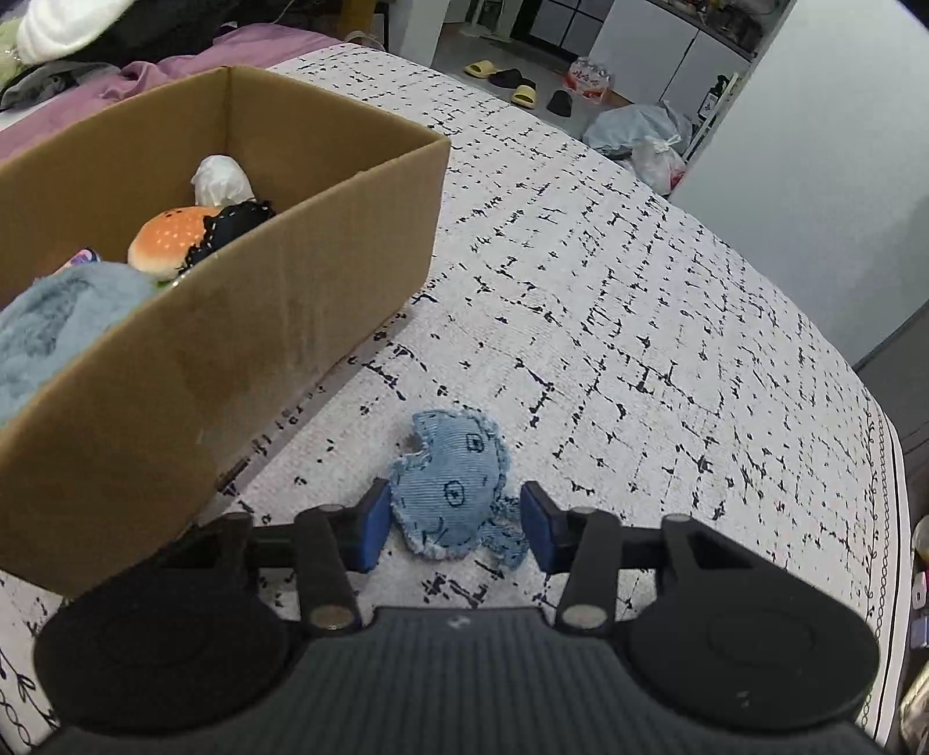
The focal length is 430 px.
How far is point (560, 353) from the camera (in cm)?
23.5
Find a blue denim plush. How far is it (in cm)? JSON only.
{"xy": [450, 504], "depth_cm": 15.7}
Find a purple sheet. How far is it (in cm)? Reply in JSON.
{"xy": [259, 45], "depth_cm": 40.6}
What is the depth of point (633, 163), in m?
1.21
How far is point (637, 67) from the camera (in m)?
1.73
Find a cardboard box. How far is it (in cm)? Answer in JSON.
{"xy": [121, 449], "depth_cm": 7.6}
